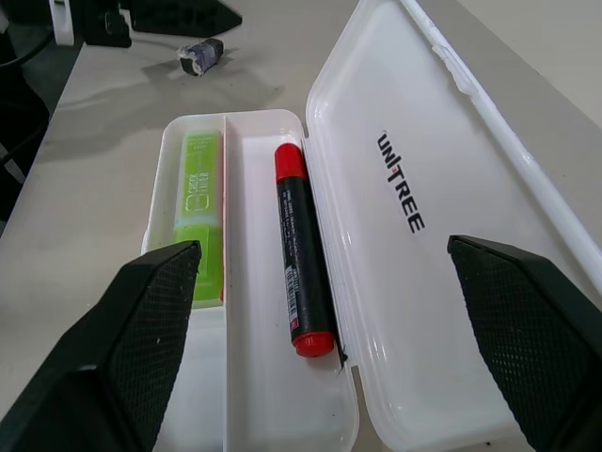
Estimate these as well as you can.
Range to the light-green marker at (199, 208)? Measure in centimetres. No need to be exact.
It's about 19 centimetres away.
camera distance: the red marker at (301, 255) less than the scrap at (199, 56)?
yes
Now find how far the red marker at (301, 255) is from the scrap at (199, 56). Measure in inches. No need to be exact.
Straight line: 8 inches.
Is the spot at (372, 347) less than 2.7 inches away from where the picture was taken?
no
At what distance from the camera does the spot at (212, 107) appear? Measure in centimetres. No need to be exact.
28 centimetres or so.
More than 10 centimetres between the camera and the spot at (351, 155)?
yes
